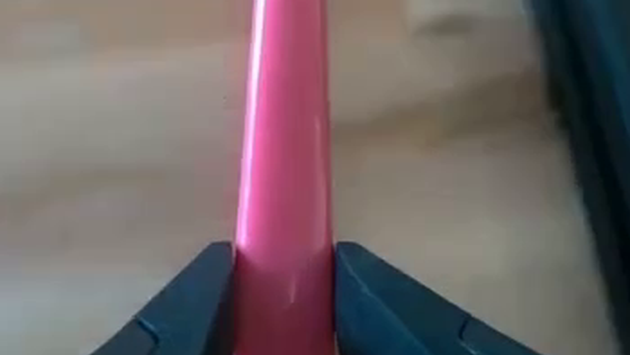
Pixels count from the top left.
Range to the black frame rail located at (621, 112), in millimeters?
114 mm
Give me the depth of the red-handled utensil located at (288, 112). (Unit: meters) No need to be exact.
0.10 m
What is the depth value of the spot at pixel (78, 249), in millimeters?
101 mm
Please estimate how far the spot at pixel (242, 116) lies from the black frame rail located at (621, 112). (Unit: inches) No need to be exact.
3 in
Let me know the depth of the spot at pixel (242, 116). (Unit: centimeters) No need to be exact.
11 cm
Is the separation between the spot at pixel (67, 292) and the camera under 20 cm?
yep
